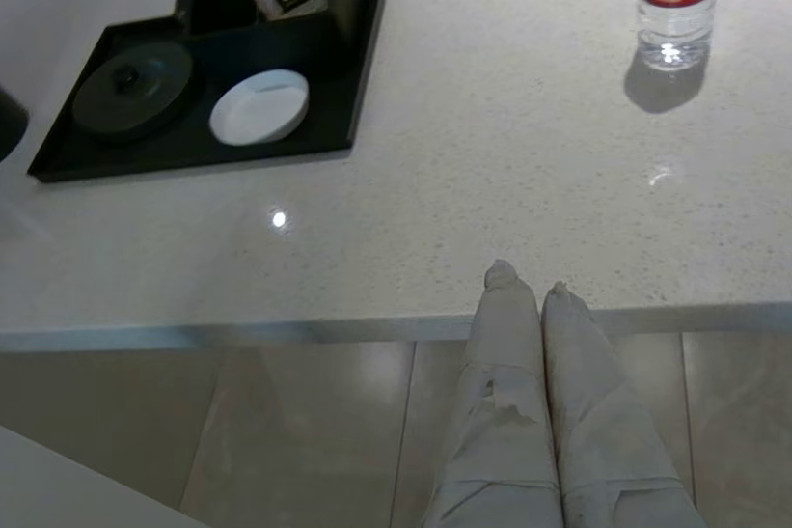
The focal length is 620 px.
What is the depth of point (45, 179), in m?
0.632
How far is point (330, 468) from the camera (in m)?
1.417
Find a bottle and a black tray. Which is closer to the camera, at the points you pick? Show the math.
Bottle: pixel (672, 49), depth ≈ 52.8 cm
Black tray: pixel (304, 44), depth ≈ 60.4 cm
Compare the depths: 52.8 < 60.4
Closer to the camera: bottle
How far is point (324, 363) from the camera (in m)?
1.536
